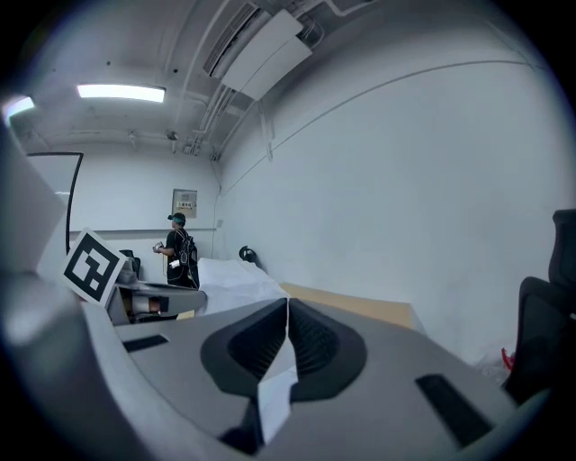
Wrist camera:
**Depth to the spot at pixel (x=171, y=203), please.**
208.2 cm

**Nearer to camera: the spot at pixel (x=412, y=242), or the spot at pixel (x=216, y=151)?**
the spot at pixel (x=412, y=242)

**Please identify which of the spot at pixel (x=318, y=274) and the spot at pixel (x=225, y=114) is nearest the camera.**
the spot at pixel (x=318, y=274)

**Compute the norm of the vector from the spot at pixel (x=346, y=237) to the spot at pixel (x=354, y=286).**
34.0 cm

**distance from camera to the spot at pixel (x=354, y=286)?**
82.5 cm

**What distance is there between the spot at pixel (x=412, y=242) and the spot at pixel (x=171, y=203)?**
332.4 cm

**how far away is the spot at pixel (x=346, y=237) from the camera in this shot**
87.0 cm

